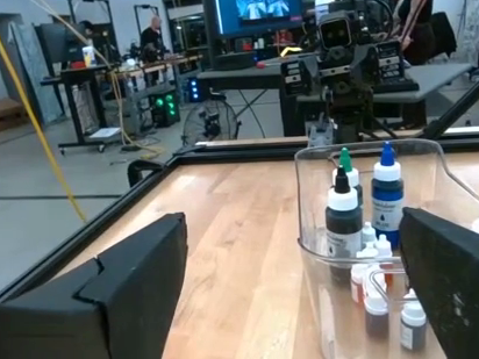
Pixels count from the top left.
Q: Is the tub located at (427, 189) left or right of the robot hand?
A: right
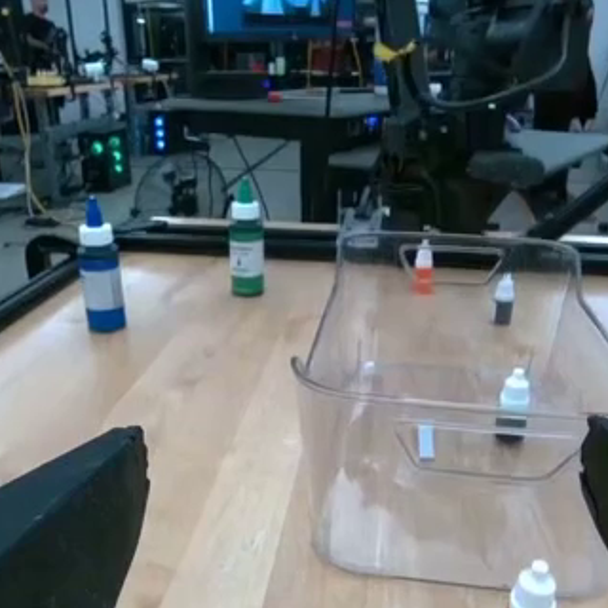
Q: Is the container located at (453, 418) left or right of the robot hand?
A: right
